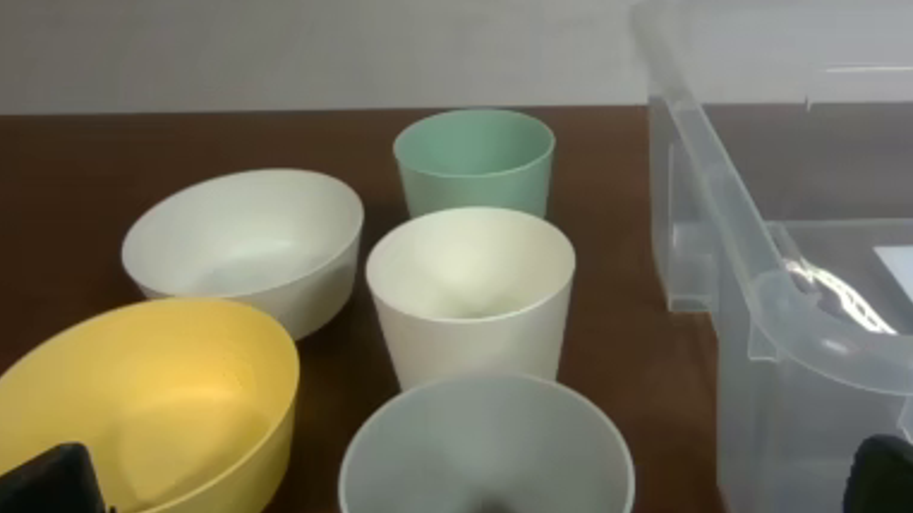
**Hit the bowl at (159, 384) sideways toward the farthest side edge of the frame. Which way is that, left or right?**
right

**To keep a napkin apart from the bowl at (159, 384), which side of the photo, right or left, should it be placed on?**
right

